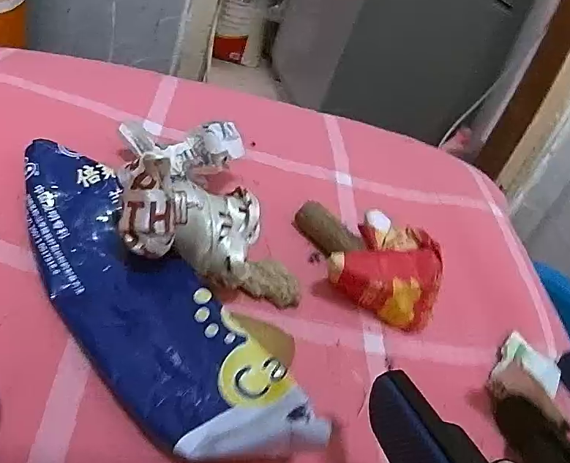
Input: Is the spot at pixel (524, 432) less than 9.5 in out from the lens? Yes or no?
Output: Yes
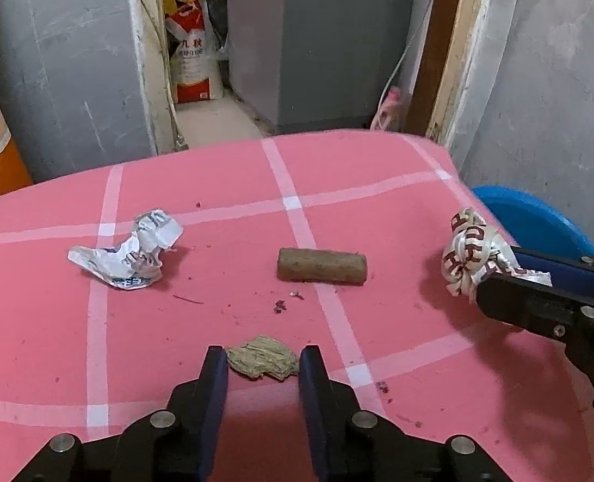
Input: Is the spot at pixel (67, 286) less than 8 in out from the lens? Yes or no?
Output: Yes
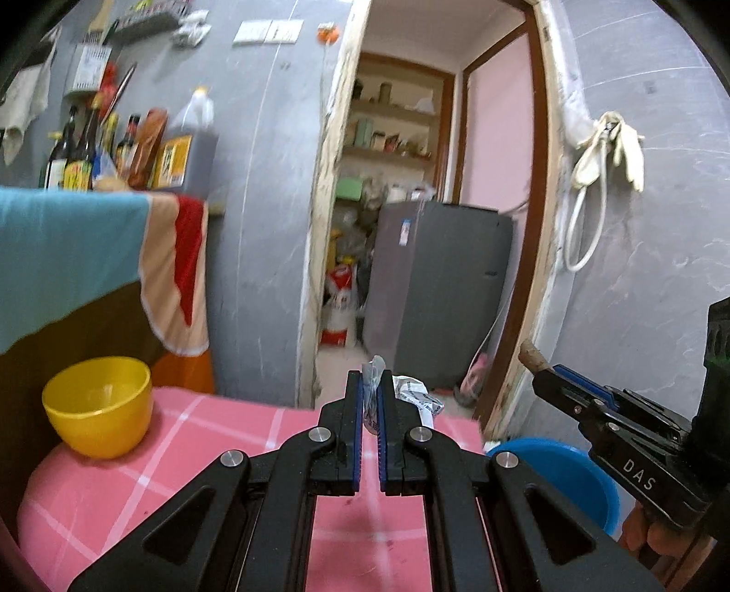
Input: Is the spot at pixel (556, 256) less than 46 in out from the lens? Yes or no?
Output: Yes
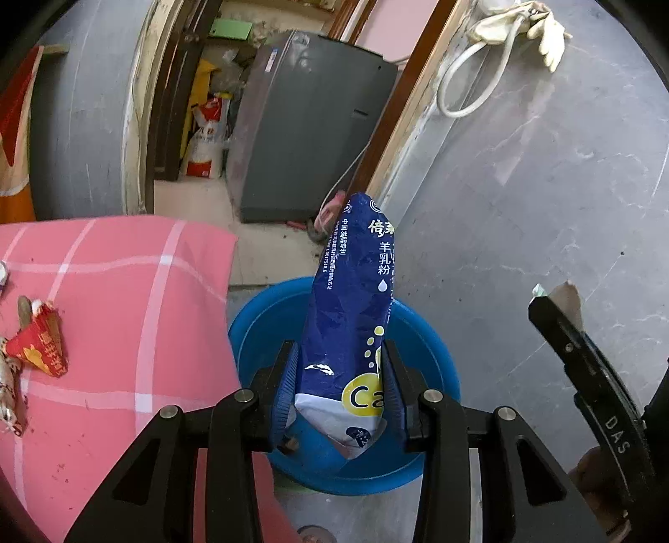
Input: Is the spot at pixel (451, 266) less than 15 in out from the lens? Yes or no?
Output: No
